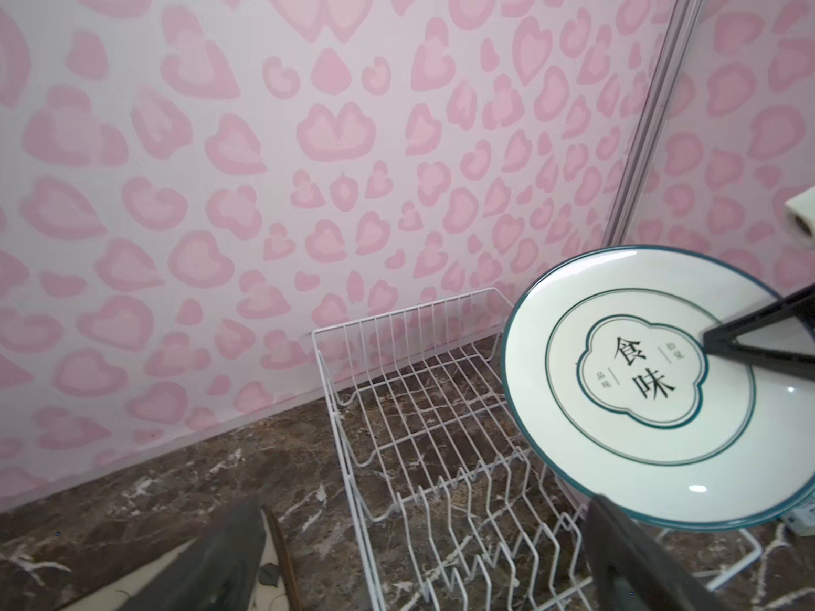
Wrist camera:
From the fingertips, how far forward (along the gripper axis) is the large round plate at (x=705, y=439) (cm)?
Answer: The remaining forward travel before the fingers are even with the large round plate at (x=705, y=439) is 10.5 centimetres.
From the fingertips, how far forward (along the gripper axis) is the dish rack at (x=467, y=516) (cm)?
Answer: The remaining forward travel before the fingers are even with the dish rack at (x=467, y=516) is 22.2 centimetres.
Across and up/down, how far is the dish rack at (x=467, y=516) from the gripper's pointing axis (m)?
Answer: The sideways and vertical offset from the gripper's axis to the dish rack at (x=467, y=516) is 0.061 metres to the right and 0.316 metres down.
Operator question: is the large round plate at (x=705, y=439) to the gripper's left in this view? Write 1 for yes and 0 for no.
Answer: 0
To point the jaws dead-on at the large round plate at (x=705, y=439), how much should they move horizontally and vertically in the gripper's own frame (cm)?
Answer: To line the gripper up with the large round plate at (x=705, y=439) in its own frame, it should move 18.5 centimetres to the right and 8.2 centimetres down.
